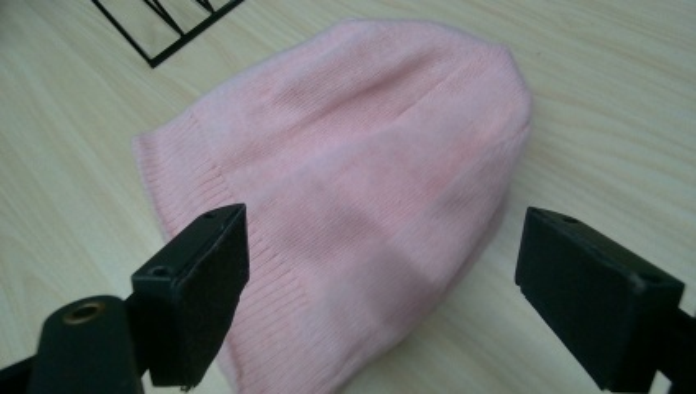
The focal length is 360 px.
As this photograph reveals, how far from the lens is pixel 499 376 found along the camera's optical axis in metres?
0.162

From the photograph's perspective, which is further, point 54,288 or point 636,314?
point 54,288

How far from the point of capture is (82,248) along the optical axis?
22.5cm

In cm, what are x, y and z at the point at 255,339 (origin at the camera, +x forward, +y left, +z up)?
(17.8, 4.6, -7.1)

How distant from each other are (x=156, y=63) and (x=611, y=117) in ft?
1.024

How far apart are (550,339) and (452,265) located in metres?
0.060

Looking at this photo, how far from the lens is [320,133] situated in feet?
0.650

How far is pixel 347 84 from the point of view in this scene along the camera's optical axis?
19.3 cm

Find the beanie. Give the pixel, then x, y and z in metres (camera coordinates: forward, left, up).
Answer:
(353, 183), at (0.179, -0.003, 0.007)

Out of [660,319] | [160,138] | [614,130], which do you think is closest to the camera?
[660,319]

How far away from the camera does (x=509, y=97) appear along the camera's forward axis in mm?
171

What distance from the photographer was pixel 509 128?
0.165 m

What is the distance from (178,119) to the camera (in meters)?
0.222

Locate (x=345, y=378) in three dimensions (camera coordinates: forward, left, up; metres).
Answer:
(0.163, 0.001, -0.083)

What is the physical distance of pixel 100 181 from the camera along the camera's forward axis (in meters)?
0.242

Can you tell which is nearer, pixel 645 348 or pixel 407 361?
pixel 645 348

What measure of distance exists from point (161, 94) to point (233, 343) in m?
0.191

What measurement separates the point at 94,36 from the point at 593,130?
381 mm
